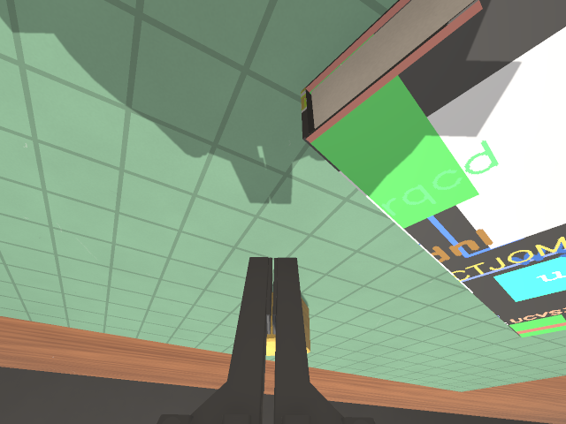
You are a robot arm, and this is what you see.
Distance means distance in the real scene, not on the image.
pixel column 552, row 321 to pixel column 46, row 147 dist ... 24.9 centimetres
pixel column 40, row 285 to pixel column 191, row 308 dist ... 10.3 centimetres
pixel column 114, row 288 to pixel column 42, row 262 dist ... 4.4 centimetres
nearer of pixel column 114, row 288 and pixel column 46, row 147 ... Pixel column 46, row 147
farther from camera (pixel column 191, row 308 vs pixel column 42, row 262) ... Pixel column 191, row 308
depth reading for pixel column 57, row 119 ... 9.5 centimetres
